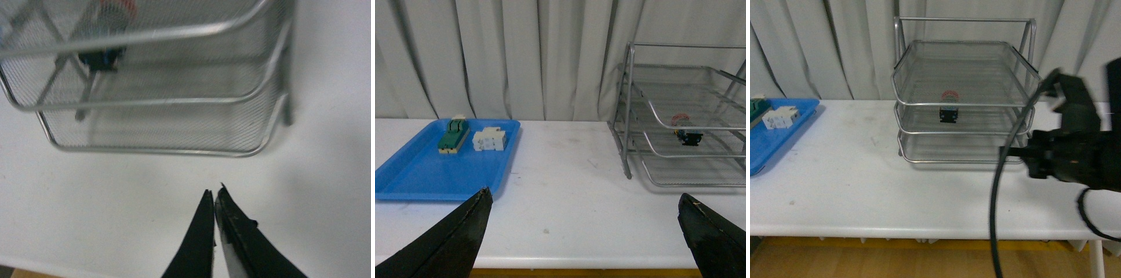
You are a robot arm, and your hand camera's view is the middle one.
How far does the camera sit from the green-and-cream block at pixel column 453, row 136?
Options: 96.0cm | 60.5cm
60.5cm
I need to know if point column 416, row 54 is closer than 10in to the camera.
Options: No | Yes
No
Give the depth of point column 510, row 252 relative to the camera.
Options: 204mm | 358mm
358mm
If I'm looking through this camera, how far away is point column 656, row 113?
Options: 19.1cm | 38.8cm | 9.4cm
38.8cm
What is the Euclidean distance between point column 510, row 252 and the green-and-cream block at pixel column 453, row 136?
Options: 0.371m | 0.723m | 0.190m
0.371m
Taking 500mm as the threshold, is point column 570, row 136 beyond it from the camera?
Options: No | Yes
Yes
